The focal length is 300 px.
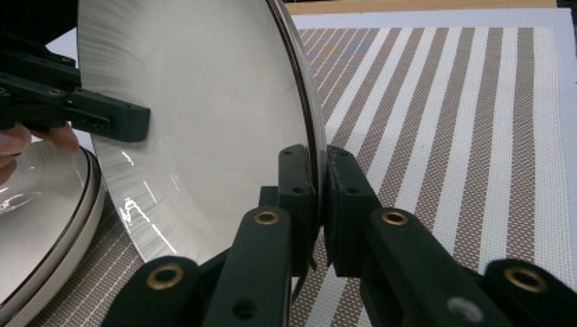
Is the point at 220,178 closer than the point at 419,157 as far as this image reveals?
Yes

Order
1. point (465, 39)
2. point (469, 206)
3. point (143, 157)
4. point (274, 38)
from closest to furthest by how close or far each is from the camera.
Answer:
point (274, 38), point (469, 206), point (143, 157), point (465, 39)

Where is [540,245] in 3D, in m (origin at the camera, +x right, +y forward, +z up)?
(0.122, 0.145, -0.040)

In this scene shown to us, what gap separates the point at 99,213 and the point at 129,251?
0.031 meters

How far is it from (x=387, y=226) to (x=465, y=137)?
165 mm

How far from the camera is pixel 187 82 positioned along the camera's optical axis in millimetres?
166

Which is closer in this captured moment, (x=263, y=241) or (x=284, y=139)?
(x=263, y=241)

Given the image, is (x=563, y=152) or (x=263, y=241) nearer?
(x=263, y=241)

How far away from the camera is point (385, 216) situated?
0.071m

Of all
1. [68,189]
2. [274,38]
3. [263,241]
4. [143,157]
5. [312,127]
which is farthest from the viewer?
[68,189]

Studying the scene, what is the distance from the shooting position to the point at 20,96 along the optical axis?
154 millimetres

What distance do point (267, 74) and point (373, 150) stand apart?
0.376ft

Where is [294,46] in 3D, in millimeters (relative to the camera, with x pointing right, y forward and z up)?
(2, 82, 32)

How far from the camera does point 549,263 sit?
0.139m

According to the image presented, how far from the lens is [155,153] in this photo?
7.45 inches

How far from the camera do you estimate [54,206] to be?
0.239 metres

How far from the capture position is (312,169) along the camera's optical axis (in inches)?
3.56

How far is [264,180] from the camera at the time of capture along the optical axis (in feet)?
0.464

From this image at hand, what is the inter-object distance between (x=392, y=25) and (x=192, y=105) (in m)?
0.257

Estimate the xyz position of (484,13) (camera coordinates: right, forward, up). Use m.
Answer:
(0.197, 0.301, 0.151)

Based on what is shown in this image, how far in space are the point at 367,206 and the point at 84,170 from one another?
22.6cm

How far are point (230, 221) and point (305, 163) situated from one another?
0.085 meters

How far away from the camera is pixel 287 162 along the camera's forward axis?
0.311ft
